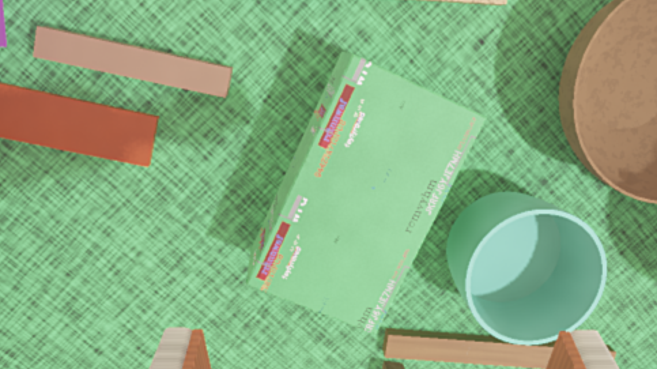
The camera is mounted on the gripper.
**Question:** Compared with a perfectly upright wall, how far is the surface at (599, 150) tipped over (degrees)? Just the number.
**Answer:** 52

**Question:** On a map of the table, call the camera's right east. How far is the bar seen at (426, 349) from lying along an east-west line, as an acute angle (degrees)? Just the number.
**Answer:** 7

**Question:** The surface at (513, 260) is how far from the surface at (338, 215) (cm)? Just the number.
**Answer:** 11

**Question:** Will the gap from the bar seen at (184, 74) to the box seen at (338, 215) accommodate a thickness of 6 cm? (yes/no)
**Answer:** no

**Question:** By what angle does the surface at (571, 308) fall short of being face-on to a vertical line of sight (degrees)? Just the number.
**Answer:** 89

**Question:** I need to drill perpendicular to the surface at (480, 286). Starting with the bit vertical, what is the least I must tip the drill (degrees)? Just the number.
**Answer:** 0

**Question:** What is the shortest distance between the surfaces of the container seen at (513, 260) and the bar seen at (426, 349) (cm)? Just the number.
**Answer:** 2

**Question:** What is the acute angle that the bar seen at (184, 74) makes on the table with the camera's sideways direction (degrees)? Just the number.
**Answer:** 13

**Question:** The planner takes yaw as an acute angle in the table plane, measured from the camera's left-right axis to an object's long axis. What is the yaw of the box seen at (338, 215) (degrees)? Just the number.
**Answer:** 65

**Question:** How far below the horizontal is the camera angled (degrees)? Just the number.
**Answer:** 73

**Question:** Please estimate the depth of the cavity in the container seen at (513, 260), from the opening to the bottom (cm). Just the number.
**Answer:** 3

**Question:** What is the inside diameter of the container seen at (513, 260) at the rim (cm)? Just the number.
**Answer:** 6

